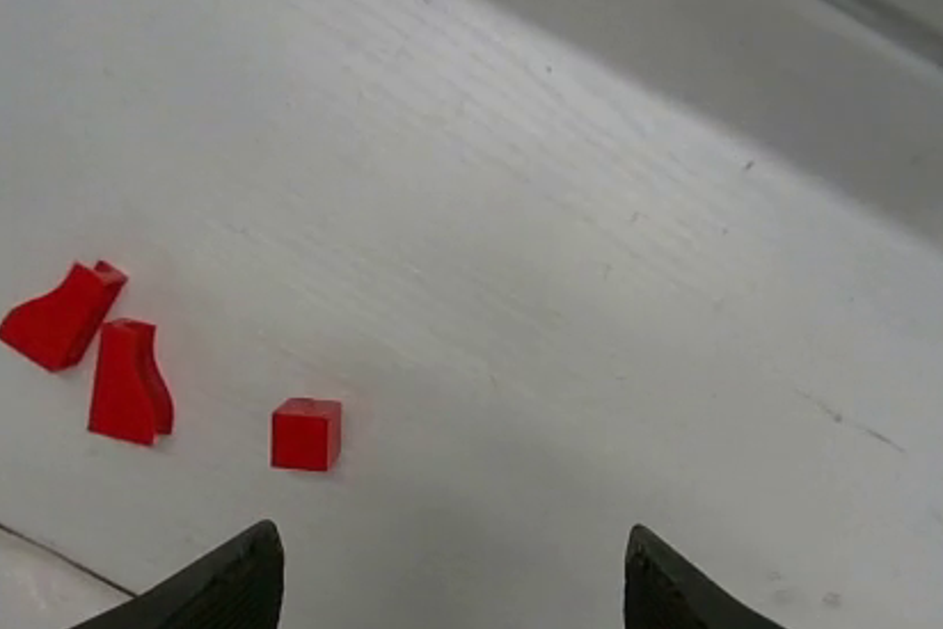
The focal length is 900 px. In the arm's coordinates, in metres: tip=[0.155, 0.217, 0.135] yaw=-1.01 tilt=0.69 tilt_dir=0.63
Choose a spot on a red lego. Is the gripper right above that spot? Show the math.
Red lego: pixel (307, 424)
Spot straight below the gripper: (491, 426)
Gap right in the image: about -0.050 m
Gap up in the image: about 0.003 m
Image right, in the arm's axes = (cos(yaw), sin(yaw)) = (cos(-1.01), sin(-1.01)) = (0.532, -0.847)
Image up, in the arm's axes = (-sin(yaw), cos(yaw)) = (0.847, 0.532)
Move = gap right * image right + gap up * image up = -0.050 * (0.532, -0.847) + 0.003 * (0.847, 0.532) = (-0.024, 0.044) m
New position = tip + move = (0.155, 0.217) + (-0.024, 0.044) = (0.131, 0.261) m
Length of the move = sqrt((-0.024)^2 + 0.044^2) = 0.050 m
Lined up (within 0.02 m)? 0.050 >= 0.02, so no
